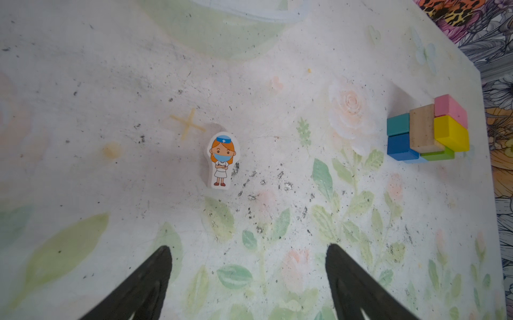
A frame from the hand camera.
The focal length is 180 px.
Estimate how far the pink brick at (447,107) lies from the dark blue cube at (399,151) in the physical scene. 3.0 inches
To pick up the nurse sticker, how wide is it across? 1.0 inches
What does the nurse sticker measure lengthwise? 1.9 inches
